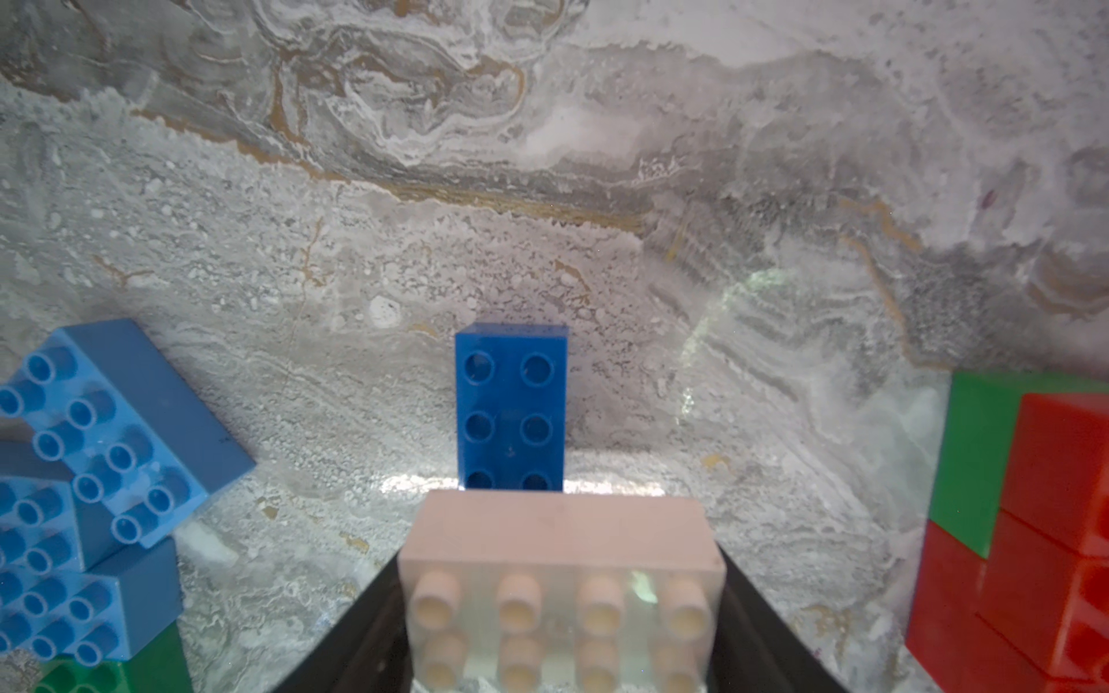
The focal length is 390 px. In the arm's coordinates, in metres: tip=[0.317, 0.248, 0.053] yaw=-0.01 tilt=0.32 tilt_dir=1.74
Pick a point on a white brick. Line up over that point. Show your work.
White brick: pixel (561, 535)
Where the gripper would land: (557, 561)
Error right in the picture ≈ 0.002 m
Error up in the picture ≈ 0.018 m
Picture right, in the arm's axes = (cos(yaw), sin(yaw)) = (cos(-0.01), sin(-0.01)) = (1.000, -0.010)
Picture up, in the arm's axes = (-sin(yaw), cos(yaw)) = (0.010, 1.000)
Move = error right × picture right + error up × picture up = 0.002 × (1.000, -0.010) + 0.018 × (0.010, 1.000) = (0.002, 0.018) m
New position = tip + move = (0.317, 0.248) + (0.002, 0.018) = (0.319, 0.266) m
Distance to move = √(0.002² + 0.018²) = 0.018 m
Lined up to begin with (within 0.02 m)? 0.018 < 0.02, so yes
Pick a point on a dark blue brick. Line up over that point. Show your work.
Dark blue brick: pixel (511, 407)
Where the gripper would land: (557, 561)
Error right in the picture ≈ -0.014 m
Error up in the picture ≈ 0.029 m
Picture right, in the arm's axes = (cos(yaw), sin(yaw)) = (cos(-0.01), sin(-0.01)) = (1.000, -0.010)
Picture up, in the arm's axes = (-sin(yaw), cos(yaw)) = (0.010, 1.000)
Move = error right × picture right + error up × picture up = -0.014 × (1.000, -0.010) + 0.029 × (0.010, 1.000) = (-0.014, 0.029) m
New position = tip + move = (0.317, 0.248) + (-0.014, 0.029) = (0.303, 0.277) m
Distance to move = √((-0.014)² + 0.029²) = 0.032 m
Lined up to begin with (within 0.02 m)? 0.032 ≥ 0.02, so no
